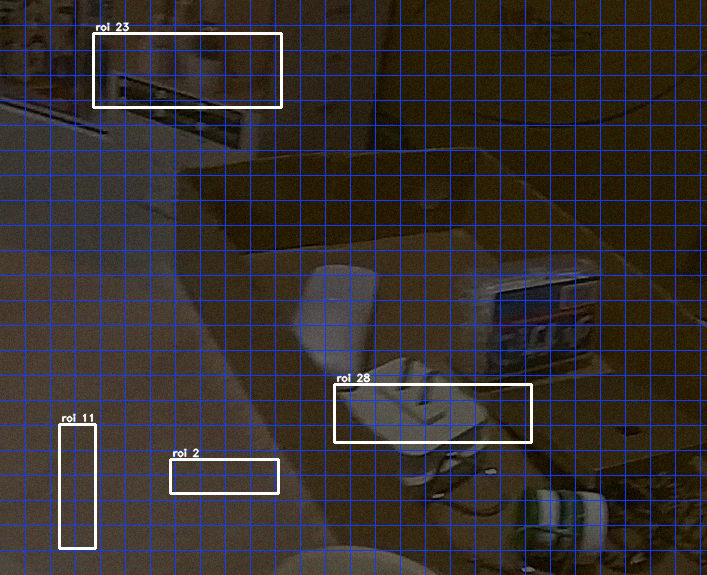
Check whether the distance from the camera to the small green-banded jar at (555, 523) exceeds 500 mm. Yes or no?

No.

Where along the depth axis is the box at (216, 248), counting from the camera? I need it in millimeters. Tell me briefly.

Roughly 395 mm.

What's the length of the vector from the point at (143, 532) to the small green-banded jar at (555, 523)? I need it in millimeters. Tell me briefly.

167 mm or so.

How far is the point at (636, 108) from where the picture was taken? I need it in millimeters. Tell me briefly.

The point at (636, 108) sits about 488 mm away.

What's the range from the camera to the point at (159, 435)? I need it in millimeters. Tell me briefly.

Its depth is about 359 mm.

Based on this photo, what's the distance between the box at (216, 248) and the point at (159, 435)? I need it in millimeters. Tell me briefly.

That's roughly 96 mm.

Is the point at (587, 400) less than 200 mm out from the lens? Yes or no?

No.

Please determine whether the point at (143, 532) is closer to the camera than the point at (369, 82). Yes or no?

Yes.

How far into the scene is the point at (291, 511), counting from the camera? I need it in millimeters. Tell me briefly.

Approximately 331 mm.

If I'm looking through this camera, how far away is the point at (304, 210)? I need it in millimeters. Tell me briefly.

About 497 mm.

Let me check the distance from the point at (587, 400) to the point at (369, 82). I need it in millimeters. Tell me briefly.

Looks like 272 mm.

